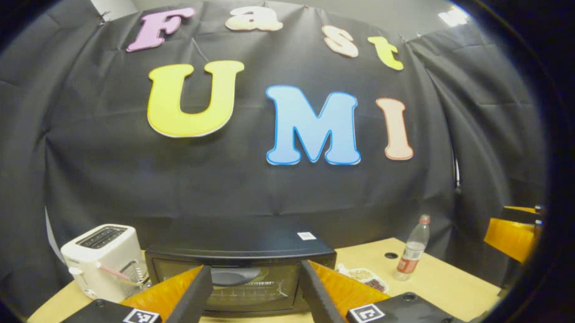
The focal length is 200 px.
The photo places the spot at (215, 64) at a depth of 63.3 centimetres.
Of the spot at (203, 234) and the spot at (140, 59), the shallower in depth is the spot at (203, 234).
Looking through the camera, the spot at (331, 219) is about 67.7 centimetres away.
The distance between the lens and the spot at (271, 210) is 63.5 centimetres.
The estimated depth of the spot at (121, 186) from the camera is 50.5 centimetres.
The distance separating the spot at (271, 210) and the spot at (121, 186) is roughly 54.3 centimetres.
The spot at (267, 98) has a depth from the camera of 66.7 centimetres.
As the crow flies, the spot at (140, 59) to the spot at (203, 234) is 83.3 centimetres.
